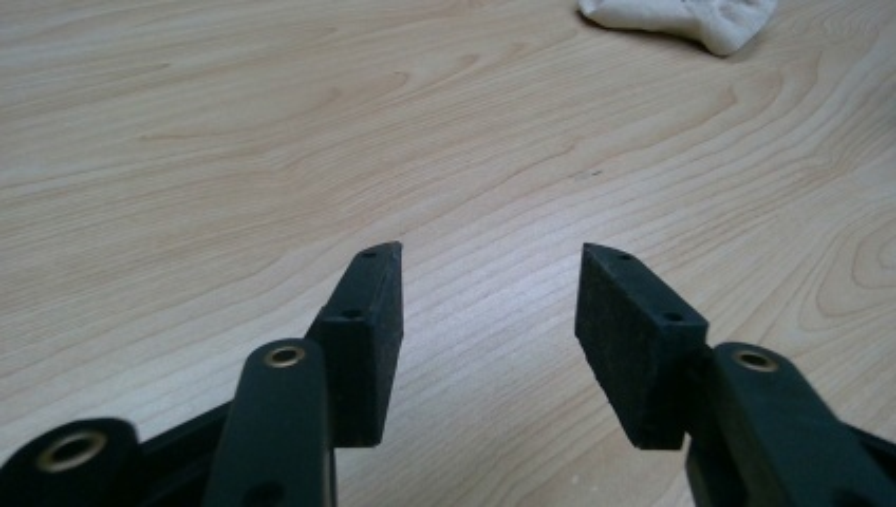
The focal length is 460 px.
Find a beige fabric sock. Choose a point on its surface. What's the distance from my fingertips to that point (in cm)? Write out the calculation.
Where the fingertips would meet: at (487, 284), depth ≈ 11.4 cm
Beige fabric sock: at (717, 22), depth ≈ 30.1 cm
Forward = object depth − fingertip depth = 30.1 − 11.4 = 18.7 cm
Right of the fingertips ≈ 16.9 cm
Down from the fingertips ≈ -16.1 cm
Straight-line distance = √(forward² + right² + down²) = √(18.7² + 16.9² + (-16.1)²) = 29.9 cm
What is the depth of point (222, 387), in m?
0.15
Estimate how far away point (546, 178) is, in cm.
22.5
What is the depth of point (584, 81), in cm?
28.0
